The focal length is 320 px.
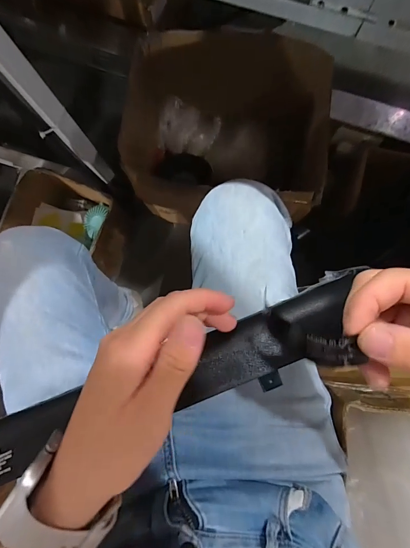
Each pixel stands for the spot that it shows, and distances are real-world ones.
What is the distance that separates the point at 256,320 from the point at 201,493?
191 millimetres

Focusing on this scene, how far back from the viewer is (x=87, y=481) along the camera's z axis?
16.7cm

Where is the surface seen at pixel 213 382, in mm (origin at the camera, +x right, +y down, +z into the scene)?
(6, 77, 229)

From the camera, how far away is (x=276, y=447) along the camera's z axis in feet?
1.115

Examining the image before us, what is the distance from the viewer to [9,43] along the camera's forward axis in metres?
0.405

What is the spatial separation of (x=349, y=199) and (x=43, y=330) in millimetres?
783

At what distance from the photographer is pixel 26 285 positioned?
0.378 meters

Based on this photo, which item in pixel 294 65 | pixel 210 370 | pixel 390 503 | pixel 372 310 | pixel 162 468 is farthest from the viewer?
pixel 294 65

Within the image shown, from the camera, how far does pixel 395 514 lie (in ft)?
1.340

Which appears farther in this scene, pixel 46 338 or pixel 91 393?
pixel 46 338

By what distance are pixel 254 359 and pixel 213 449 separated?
6.87 inches

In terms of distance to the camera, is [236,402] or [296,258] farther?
[296,258]

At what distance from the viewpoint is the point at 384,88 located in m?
1.043

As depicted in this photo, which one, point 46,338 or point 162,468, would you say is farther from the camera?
point 46,338

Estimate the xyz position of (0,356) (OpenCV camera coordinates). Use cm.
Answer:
(-23.9, 9.7, 37.5)

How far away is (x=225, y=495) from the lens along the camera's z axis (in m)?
0.304

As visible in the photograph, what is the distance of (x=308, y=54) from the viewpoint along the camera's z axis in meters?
0.617

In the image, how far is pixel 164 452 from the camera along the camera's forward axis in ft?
1.117

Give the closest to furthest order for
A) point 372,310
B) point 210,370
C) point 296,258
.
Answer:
point 372,310 → point 210,370 → point 296,258

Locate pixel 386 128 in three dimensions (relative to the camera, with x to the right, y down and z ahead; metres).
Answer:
(0.455, -0.363, 0.792)

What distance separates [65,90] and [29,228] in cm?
72.1

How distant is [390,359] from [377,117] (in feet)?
2.735

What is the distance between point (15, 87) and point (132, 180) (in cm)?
26.9
